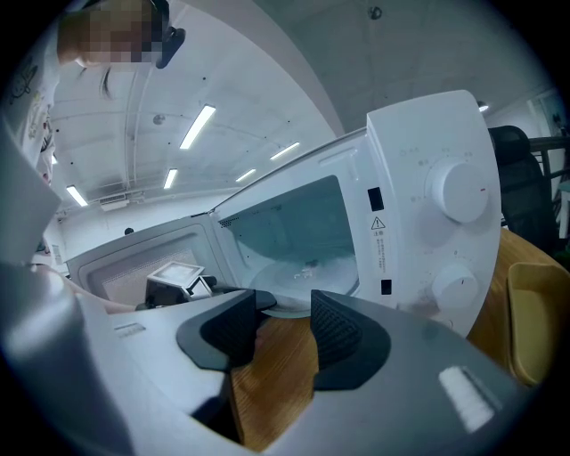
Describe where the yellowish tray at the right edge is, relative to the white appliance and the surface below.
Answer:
The yellowish tray is on the wooden table, next to the microwave.
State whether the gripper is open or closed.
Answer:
The gripper is open, with a gap between its two black fingers.
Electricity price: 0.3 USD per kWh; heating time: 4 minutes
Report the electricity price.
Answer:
0.3 USD per kWh
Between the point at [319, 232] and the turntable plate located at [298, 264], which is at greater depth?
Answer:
point at [319, 232]
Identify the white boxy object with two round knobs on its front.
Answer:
It is a microwave oven with its door open.
